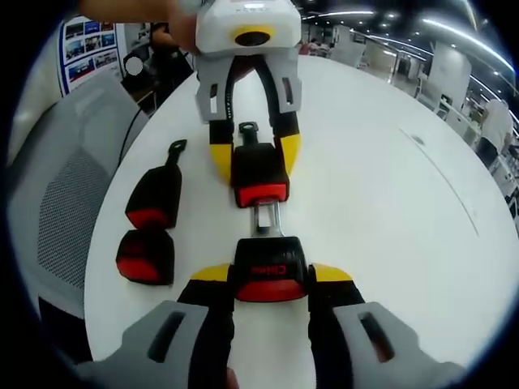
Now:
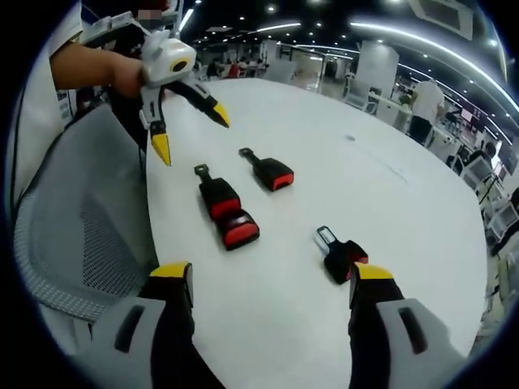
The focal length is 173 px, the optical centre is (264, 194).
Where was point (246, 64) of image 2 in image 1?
[317, 46]
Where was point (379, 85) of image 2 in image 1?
[451, 94]
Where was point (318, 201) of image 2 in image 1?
[328, 249]
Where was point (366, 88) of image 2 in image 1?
[437, 93]
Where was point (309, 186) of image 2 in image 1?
[326, 211]
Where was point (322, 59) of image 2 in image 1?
[396, 55]
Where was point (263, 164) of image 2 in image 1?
[249, 151]
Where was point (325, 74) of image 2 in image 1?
[398, 71]
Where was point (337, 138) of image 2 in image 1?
[403, 135]
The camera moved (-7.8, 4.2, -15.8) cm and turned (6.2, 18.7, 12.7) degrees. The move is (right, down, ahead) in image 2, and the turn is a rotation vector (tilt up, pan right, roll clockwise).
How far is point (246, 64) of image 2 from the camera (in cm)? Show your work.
In image 1: (317, 46)
Lens distortion: too large to triangulate
Depth: about 365.7 cm
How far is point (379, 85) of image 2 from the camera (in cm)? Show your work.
In image 1: (451, 94)
Lens distortion: too large to triangulate
Depth: about 266.1 cm
